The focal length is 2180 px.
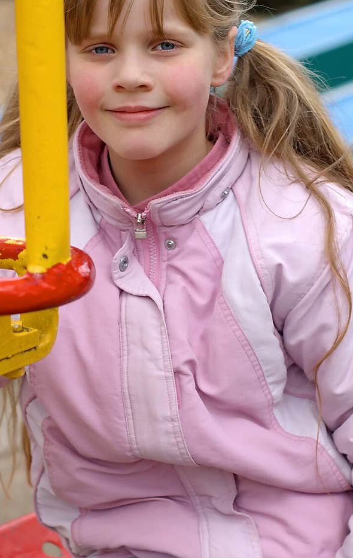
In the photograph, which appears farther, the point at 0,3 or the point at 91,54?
the point at 0,3

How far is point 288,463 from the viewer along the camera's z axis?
276 centimetres

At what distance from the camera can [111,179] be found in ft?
9.50

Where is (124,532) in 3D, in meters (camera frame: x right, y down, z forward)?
(-0.07, 0.33, 2.85)

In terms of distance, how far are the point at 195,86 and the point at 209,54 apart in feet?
0.32

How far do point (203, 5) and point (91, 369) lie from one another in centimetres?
49

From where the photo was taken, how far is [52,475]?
9.59 feet

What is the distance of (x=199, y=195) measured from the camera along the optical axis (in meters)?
2.74

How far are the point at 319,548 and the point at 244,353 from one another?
0.28 m

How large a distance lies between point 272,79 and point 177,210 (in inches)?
12.4

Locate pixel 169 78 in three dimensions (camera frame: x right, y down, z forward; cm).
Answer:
(-1, -23, 254)

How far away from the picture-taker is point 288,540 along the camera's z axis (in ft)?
9.08

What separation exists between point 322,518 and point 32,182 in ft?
4.64

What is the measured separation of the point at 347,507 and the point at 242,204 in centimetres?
42

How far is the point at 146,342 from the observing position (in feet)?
8.93

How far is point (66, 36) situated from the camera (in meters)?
2.64

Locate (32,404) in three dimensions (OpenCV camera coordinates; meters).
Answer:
(-0.19, 0.17, 2.95)

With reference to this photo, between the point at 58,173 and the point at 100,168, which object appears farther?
the point at 100,168

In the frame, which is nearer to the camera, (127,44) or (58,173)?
(58,173)

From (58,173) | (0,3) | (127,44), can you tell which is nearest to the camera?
(58,173)

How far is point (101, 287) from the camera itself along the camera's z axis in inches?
109

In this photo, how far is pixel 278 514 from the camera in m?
2.79

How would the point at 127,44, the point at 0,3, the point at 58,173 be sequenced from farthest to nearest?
the point at 0,3 > the point at 127,44 > the point at 58,173
